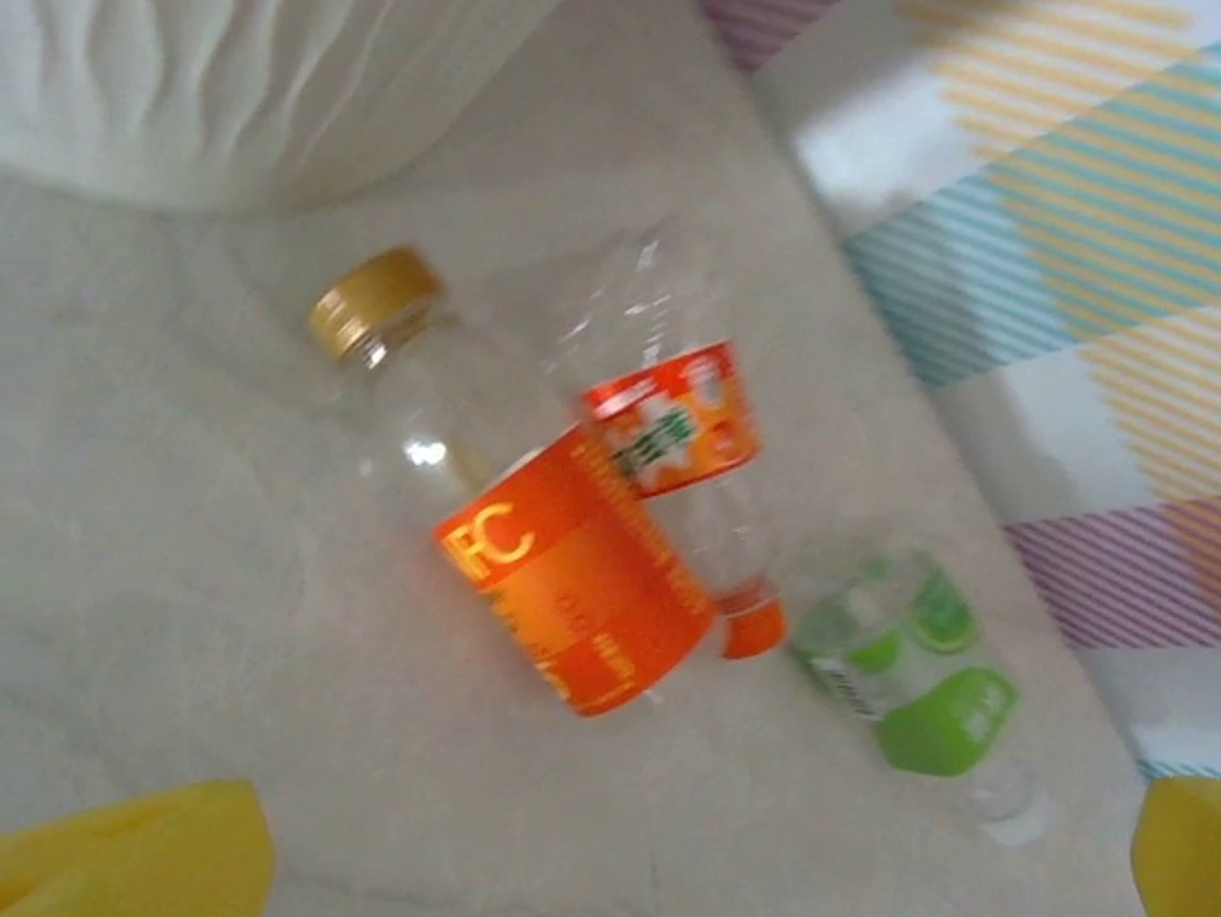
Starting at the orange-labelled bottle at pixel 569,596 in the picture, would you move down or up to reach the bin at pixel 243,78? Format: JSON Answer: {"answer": "up"}
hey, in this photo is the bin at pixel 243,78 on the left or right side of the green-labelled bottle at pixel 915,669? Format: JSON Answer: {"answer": "left"}
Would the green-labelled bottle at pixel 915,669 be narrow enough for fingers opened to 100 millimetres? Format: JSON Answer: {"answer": true}
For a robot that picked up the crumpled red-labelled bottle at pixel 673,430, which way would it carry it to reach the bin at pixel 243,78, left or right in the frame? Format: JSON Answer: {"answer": "left"}
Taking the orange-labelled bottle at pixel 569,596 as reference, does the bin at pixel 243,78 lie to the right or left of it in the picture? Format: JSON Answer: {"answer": "left"}
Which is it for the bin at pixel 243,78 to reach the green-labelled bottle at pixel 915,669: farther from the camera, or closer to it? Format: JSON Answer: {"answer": "farther"}
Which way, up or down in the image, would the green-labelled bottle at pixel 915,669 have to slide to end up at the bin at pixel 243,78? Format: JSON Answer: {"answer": "up"}
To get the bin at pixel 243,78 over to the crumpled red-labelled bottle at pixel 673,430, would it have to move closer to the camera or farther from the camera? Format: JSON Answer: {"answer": "farther"}
